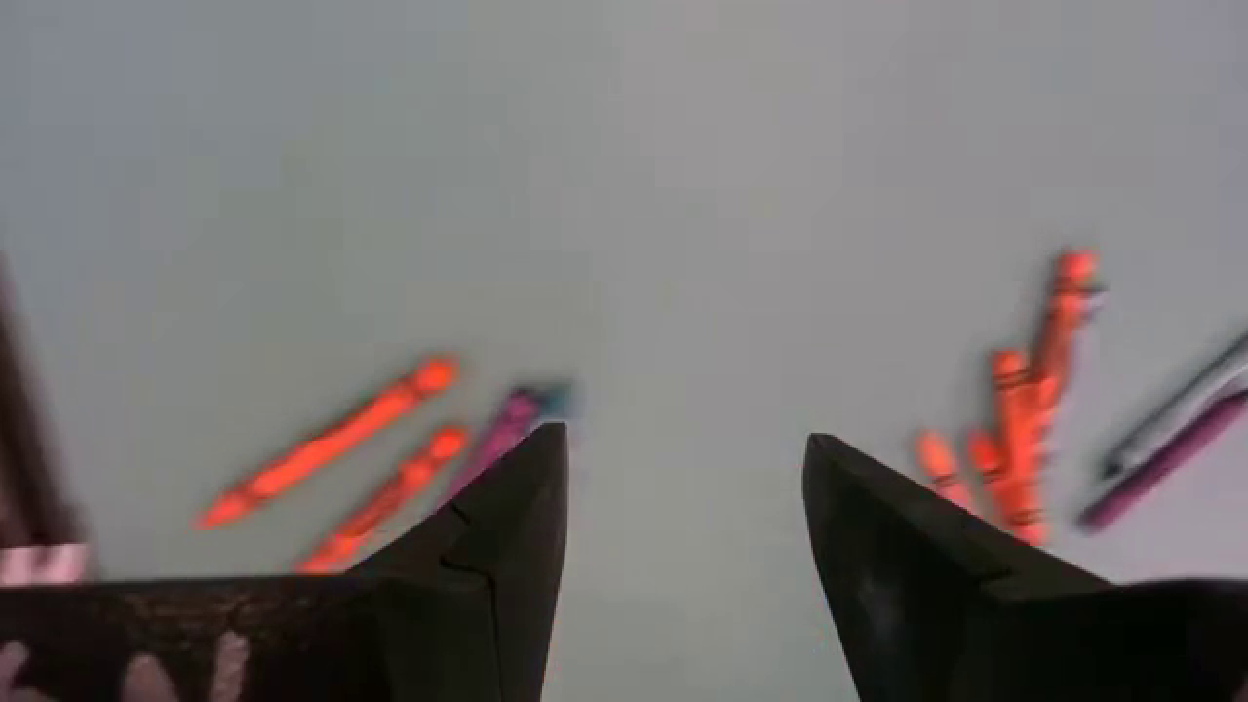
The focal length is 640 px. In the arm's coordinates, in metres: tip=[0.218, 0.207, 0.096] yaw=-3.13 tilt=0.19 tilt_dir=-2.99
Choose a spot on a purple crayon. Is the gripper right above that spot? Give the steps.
Purple crayon: pixel (1198, 435)
Spot straight below the gripper: (608, 319)
Error right in the image ≈ 0.244 m
Error up in the image ≈ -0.061 m
Image right, in the arm's axes = (cos(yaw), sin(yaw)) = (cos(-3.13), sin(-3.13)) = (-1.000, -0.012)
Image up, in the arm's axes = (-sin(yaw), cos(yaw)) = (0.012, -1.000)
Move = error right × image right + error up × image up = 0.244 × (-1.000, -0.012) + (-0.061) × (0.012, -1.000) = (-0.245, 0.058) m
New position = tip + move = (0.218, 0.207) + (-0.245, 0.058) = (-0.027, 0.265) m
Distance to move = √((-0.245)² + 0.058²) = 0.252 m
Lined up (within 0.02 m)? 0.252 ≥ 0.02, so no
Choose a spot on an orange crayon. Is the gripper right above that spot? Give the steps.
Orange crayon: pixel (400, 398)
Spot straight below the gripper: (608, 319)
Error right in the image ≈ -0.063 m
Error up in the image ≈ -0.021 m
Image right, in the arm's axes = (cos(yaw), sin(yaw)) = (cos(-3.13), sin(-3.13)) = (-1.000, -0.012)
Image up, in the arm's axes = (-sin(yaw), cos(yaw)) = (0.012, -1.000)
Move = error right × image right + error up × image up = -0.063 × (-1.000, -0.012) + (-0.021) × (0.012, -1.000) = (0.063, 0.022) m
New position = tip + move = (0.218, 0.207) + (0.063, 0.022) = (0.281, 0.229) m
Distance to move = √(0.063² + 0.022²) = 0.067 m
Lined up (within 0.02 m)? 0.067 ≥ 0.02, so no
